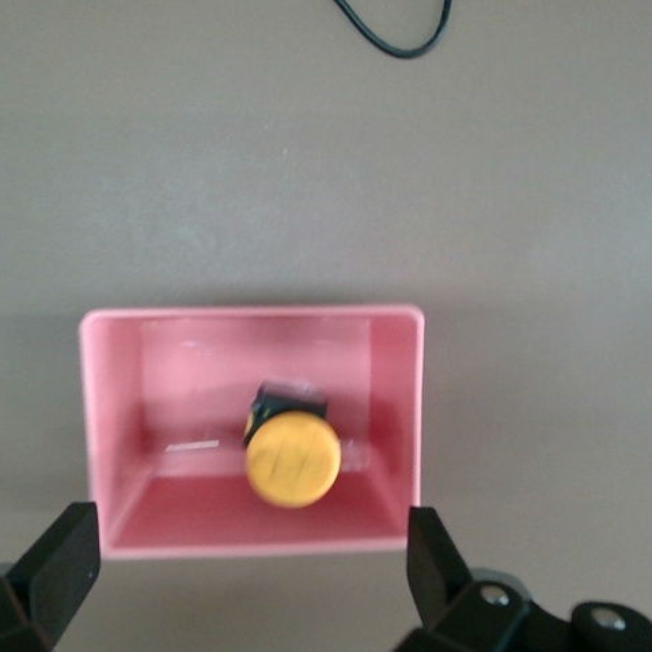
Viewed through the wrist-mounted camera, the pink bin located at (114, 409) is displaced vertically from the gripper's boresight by 12 mm up.
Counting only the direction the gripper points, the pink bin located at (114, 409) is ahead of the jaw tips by 83 mm.
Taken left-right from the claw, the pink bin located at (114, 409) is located 71 mm to the left.
